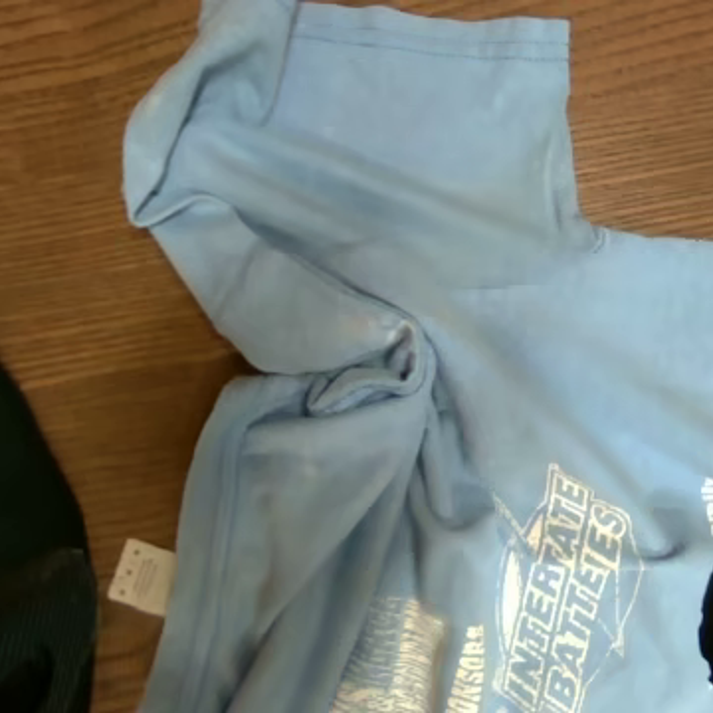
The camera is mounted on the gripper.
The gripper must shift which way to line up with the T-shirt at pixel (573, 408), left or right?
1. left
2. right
2
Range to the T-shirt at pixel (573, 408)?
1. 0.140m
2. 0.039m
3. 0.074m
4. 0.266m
4
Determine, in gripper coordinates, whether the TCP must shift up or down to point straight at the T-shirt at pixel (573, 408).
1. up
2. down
2
